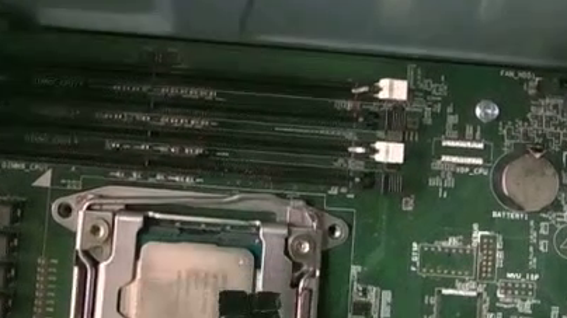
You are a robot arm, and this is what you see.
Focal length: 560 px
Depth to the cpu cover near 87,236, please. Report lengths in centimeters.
about 18.6 cm
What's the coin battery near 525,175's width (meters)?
about 0.020 m
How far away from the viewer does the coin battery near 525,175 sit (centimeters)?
about 19.1 cm
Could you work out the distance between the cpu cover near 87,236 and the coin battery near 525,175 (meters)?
about 0.151 m
